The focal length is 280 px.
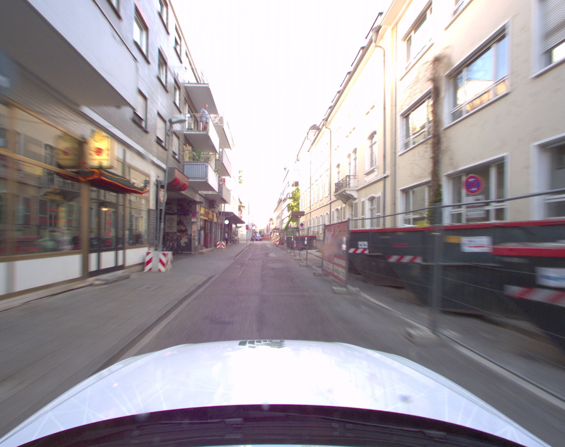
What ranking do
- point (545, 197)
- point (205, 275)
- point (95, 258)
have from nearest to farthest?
point (95, 258) → point (545, 197) → point (205, 275)

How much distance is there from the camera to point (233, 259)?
18.1 m

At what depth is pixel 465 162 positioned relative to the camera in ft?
35.3

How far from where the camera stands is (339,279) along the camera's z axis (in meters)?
8.63

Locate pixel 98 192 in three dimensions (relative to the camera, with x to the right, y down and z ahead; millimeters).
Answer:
(-5177, -858, 7451)

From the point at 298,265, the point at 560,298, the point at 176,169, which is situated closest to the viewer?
the point at 560,298

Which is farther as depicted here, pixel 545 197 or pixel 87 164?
pixel 545 197

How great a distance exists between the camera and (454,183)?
11.9m

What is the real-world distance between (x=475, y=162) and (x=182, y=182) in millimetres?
12435

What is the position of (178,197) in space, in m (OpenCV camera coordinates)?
(-7.64, -1.83, 19.82)

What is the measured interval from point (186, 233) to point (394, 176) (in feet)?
45.9

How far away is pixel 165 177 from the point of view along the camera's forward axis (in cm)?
1296

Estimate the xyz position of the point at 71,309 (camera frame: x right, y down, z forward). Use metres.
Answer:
(-3.99, 1.59, 4.90)

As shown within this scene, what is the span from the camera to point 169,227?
65.4 feet

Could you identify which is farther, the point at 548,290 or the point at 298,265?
the point at 298,265

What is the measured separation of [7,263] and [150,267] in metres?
5.86

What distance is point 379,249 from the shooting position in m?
7.08

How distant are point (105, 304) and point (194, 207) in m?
15.0

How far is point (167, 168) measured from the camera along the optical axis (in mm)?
11055

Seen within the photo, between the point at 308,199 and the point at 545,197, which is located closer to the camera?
the point at 545,197

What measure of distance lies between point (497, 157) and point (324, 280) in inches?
258

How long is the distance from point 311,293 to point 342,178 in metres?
19.4

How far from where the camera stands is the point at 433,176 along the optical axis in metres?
12.2
